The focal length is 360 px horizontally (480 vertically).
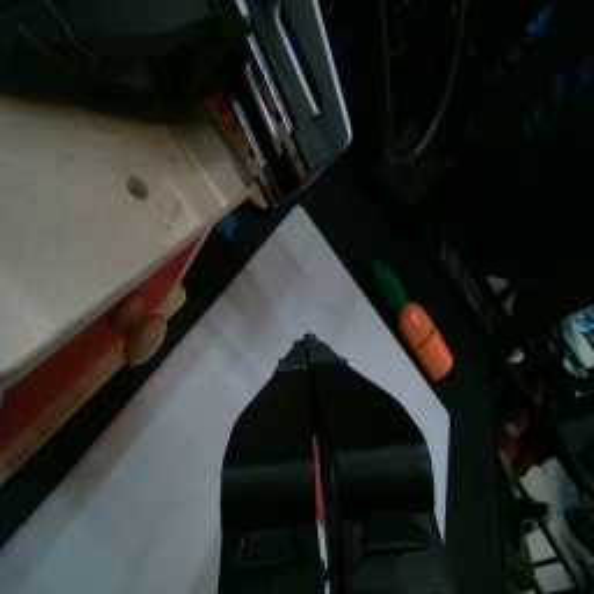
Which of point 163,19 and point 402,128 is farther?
point 402,128

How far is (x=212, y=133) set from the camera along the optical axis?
0.18 m

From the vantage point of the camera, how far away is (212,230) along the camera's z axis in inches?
12.23

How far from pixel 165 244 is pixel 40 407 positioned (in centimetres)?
10.0

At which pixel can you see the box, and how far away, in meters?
(93, 221), 0.122 meters

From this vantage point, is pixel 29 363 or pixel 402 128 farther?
pixel 402 128

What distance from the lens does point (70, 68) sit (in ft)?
0.40

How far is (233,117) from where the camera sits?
18.5 cm

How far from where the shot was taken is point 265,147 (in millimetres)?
189

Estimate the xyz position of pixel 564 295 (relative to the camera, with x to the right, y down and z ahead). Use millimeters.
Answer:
(466, -8, 629)

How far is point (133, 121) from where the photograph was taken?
0.15 m

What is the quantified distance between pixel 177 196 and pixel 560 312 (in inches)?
27.63

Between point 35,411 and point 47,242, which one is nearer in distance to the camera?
point 47,242

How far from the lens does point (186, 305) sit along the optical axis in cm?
26.6

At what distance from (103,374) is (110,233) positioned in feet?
0.35

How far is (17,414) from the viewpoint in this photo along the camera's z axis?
0.15 m

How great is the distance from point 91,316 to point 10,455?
10.2 centimetres

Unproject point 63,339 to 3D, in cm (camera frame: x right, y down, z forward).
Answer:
(-7.0, 0.8, 10.6)
